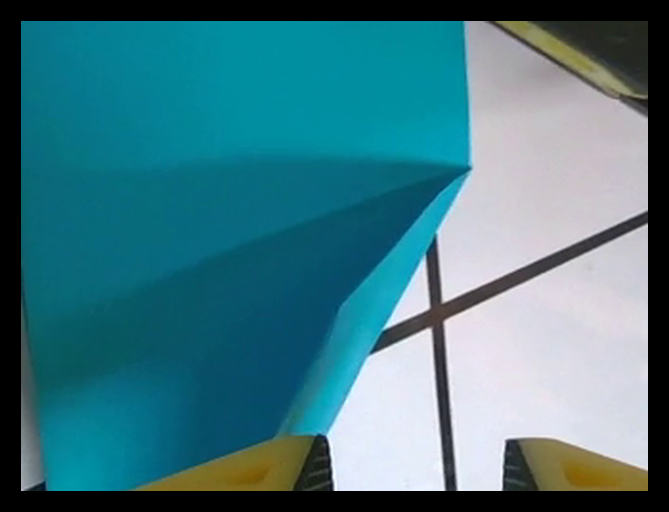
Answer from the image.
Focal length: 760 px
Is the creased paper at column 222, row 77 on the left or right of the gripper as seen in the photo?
Left.

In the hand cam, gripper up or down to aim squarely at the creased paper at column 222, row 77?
Up.

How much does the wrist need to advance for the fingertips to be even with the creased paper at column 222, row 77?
5.1 cm.

